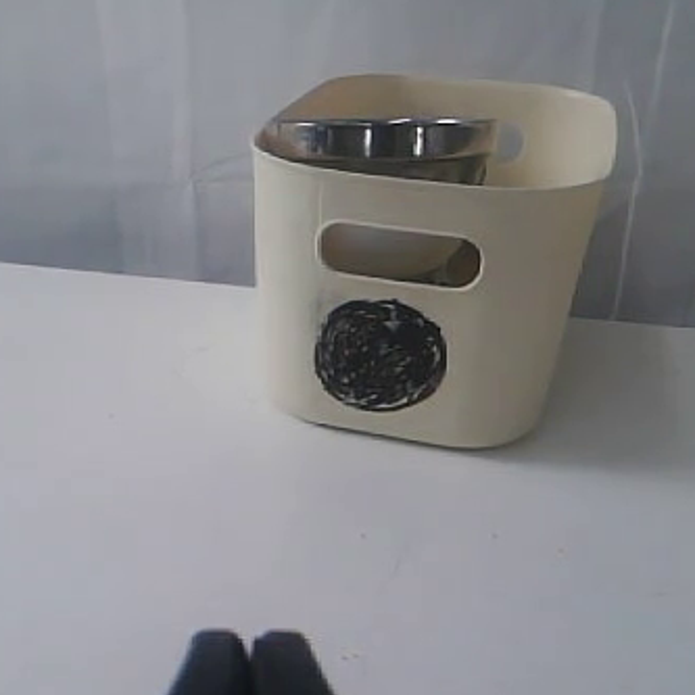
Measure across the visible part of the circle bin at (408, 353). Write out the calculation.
Physical size ≈ 18.1 cm
Opposite edges: (256, 250), (579, 271)
Size in the image = sqrt((579 - 256)^2 + (271 - 250)^2) = 324 px
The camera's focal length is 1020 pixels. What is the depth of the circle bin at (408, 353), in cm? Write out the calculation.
Distance = focal length * physical size / size in the image = 1020 * 18.1 / 324 = 57.0 cm
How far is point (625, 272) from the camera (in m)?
0.801
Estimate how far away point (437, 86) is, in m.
0.741
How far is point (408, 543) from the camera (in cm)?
50.8
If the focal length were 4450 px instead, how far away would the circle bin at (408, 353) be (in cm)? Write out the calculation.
Distance = focal length * physical size / size in the image = 4450 * 18.1 / 324 = 248.6 cm
